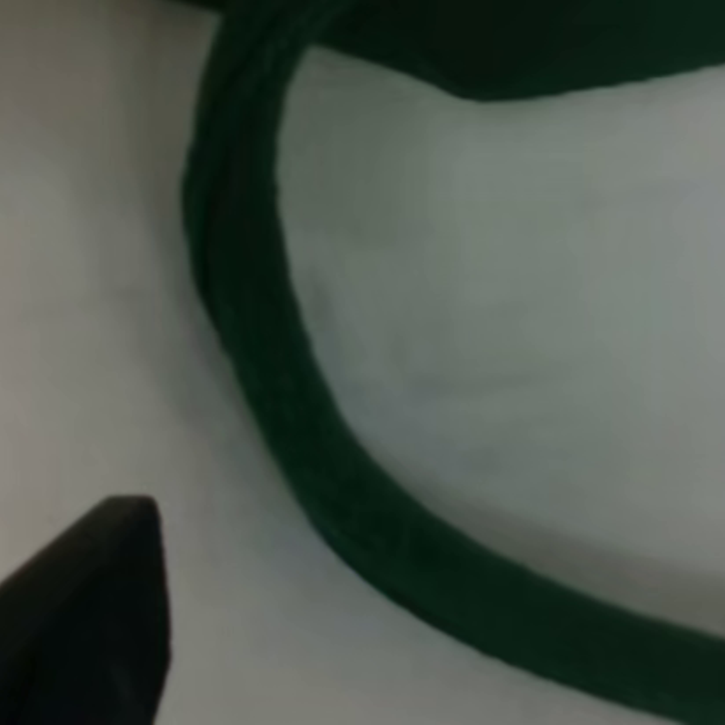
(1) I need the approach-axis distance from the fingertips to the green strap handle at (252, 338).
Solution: The approach depth from the fingertips to the green strap handle at (252, 338) is about 59 millimeters.
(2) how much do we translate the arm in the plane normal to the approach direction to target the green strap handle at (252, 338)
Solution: Depth aside, aligning with the green strap handle at (252, 338) needs a move of 35 millimeters to the left and 2 millimeters up.
